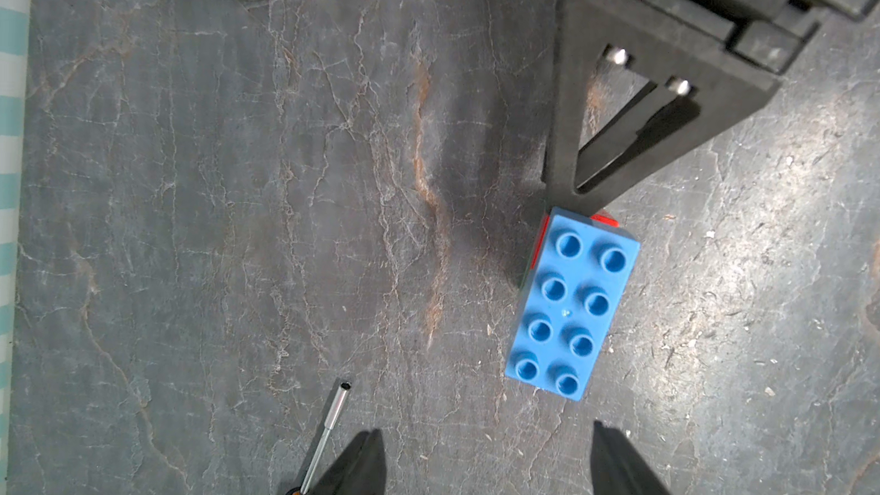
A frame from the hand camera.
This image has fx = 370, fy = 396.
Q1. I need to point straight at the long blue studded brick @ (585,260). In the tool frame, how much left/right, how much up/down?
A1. right 3.7 cm and up 2.4 cm

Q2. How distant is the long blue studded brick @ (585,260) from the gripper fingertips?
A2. 7.0 cm

